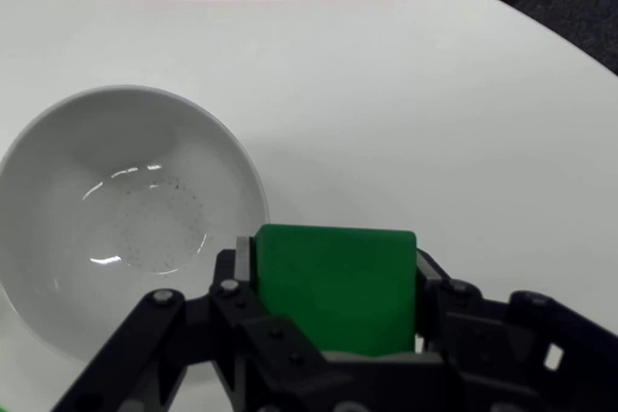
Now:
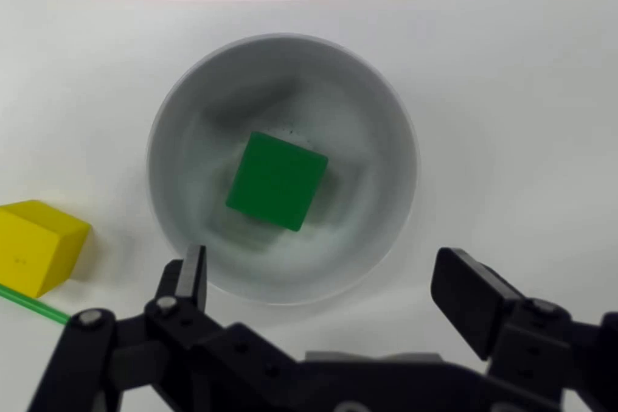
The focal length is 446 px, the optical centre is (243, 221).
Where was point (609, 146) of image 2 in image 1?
[503, 222]
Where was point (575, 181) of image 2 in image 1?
[470, 255]
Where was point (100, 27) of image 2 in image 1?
[0, 73]
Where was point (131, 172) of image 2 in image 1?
hidden
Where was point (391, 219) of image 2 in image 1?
hidden
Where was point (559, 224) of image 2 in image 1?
hidden
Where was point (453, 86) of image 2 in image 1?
[344, 151]
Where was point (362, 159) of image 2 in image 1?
[240, 217]
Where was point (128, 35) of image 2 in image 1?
[26, 83]
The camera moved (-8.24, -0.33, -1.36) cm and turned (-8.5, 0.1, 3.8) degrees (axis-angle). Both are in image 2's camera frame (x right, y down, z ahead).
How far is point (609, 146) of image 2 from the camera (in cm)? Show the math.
Same point in image 1: (503, 222)
Lens distortion: small
With the camera's turn undone = (503, 222) rotated by (8.5, -0.1, -3.8) degrees = (503, 138)
Disparity in x = 503 - 609 = -106 px
Pixels from centre = 503 - 243 = 260 px
Depth = (focal length × move right - pixels from centre × move ahead) / disparity = (446 × (-8.24) - 260 × (-1.36)) / (-106) = (-3675.04 - (-353.6)) / (-106) = -3321.44 / (-106) = 31.3 cm
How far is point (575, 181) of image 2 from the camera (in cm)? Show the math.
Same point in image 1: (470, 255)
Lens distortion: small
With the camera's turn undone = (470, 255) rotated by (8.5, -0.1, -3.8) degrees = (469, 174)
Disparity in x = 469 - 575 = -106 px
Pixels from centre = 469 - 243 = 226 px
Depth = (focal length × move right - pixels from centre × move ahead) / disparity = (446 × (-8.24) - 226 × (-1.36)) / (-106) = (-3675.04 - (-307.36)) / (-106) = -3367.68 / (-106) = 31.8 cm
